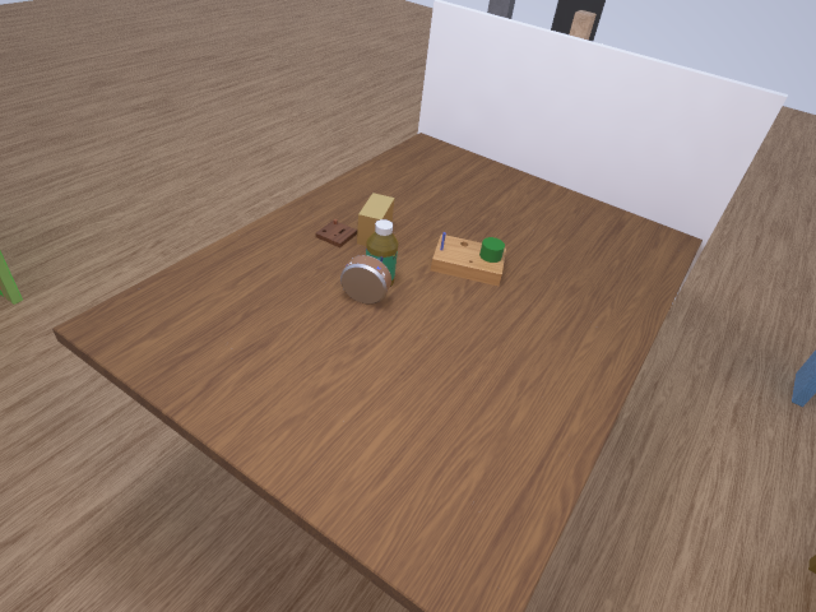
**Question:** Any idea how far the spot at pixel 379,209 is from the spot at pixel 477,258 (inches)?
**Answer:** 8.5 inches

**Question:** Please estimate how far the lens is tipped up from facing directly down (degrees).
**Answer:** 49°

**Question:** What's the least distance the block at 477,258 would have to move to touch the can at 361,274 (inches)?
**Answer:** 4.9 inches

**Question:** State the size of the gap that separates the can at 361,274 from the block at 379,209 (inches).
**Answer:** 5.4 inches

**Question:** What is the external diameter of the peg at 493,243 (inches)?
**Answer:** 1.7 inches

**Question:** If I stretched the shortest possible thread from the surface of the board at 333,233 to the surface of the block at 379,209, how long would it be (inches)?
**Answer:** 0.4 inches

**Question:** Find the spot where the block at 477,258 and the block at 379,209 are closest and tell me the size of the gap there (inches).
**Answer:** 4.4 inches

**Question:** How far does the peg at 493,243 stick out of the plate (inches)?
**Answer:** 1.2 inches

